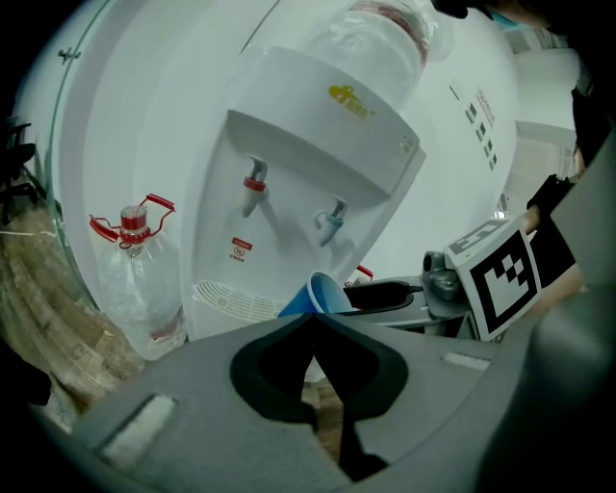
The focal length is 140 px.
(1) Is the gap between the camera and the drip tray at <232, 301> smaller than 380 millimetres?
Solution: yes
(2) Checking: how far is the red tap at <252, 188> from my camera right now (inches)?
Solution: 5.7 inches
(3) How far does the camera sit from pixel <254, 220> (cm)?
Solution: 21.4 centimetres
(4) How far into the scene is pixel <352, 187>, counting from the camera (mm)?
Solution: 201 millimetres
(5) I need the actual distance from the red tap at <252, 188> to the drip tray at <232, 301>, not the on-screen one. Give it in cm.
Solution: 21.9 centimetres
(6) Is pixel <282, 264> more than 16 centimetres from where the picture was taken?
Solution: yes
